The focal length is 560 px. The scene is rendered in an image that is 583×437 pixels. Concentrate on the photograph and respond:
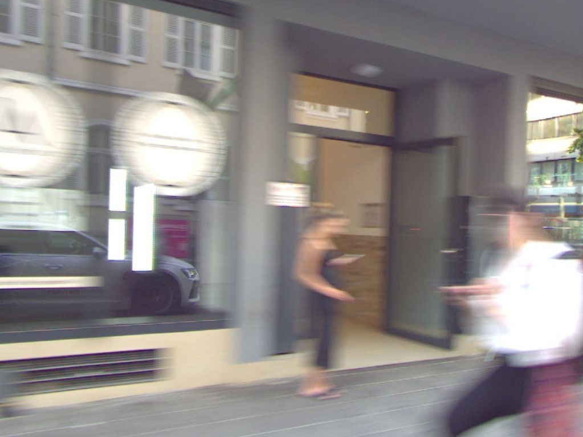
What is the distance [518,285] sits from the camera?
7.61 ft

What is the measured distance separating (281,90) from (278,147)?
1.81 feet

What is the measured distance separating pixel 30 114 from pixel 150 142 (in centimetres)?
88

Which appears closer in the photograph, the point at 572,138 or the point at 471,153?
the point at 471,153

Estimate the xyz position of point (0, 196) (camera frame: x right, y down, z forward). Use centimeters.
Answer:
(-206, -15, 397)

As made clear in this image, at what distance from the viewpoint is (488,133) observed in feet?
21.9

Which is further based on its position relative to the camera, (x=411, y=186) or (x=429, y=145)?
(x=411, y=186)

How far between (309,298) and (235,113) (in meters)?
1.62

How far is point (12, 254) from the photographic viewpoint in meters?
9.76

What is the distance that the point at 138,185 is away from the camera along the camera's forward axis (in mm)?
4429

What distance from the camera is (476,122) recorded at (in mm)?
6870

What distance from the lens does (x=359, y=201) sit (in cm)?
795

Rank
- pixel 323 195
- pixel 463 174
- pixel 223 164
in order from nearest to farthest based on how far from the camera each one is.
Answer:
1. pixel 223 164
2. pixel 463 174
3. pixel 323 195

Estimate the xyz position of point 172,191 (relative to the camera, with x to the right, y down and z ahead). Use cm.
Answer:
(-97, -21, 457)

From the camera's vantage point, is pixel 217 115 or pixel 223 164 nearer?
pixel 223 164

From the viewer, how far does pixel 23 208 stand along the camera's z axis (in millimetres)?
4044

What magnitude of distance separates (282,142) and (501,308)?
3658 millimetres

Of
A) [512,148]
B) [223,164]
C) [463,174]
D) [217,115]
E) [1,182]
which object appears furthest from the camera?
[463,174]

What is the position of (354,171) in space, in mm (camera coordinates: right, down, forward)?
(909, -651, 8091)

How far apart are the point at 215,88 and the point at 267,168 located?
864mm

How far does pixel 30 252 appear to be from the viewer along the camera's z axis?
988 cm

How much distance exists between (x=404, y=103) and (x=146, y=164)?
3.92m

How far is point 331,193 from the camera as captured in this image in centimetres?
854
